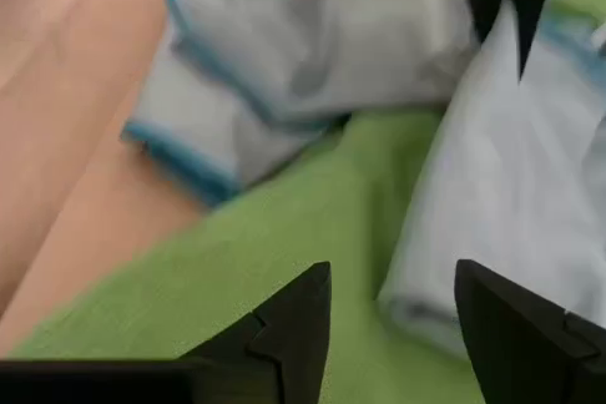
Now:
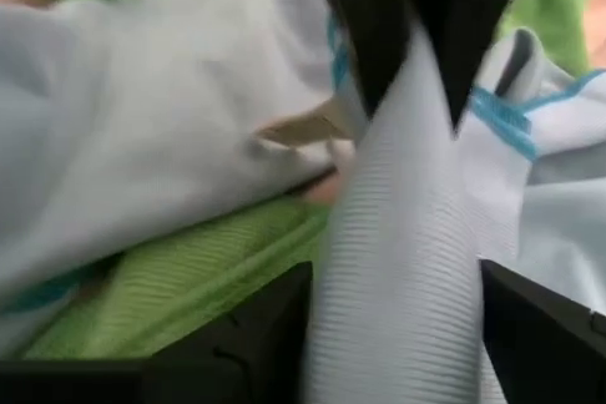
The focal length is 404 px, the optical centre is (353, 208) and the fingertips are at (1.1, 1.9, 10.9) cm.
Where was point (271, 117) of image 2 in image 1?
[432, 45]
